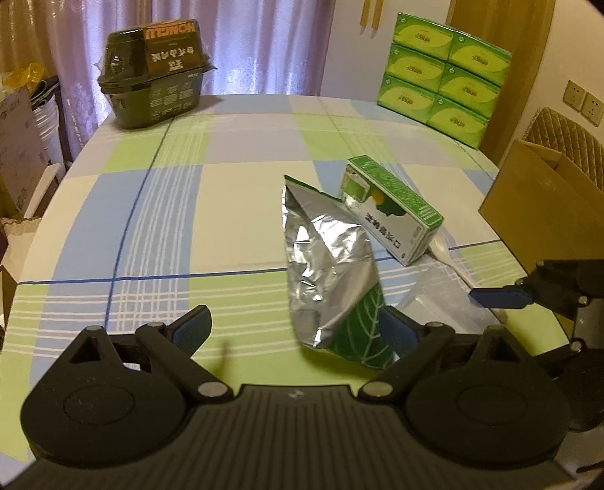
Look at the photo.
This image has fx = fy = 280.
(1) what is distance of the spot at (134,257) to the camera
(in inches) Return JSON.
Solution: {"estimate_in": 9}
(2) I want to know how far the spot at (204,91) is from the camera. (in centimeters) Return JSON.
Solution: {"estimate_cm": 123}
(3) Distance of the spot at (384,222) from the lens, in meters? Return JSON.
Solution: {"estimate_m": 0.26}
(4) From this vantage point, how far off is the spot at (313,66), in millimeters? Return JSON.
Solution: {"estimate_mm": 1237}
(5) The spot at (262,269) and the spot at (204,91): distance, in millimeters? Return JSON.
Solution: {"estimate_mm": 1340}
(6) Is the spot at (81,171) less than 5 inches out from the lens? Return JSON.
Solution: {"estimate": false}
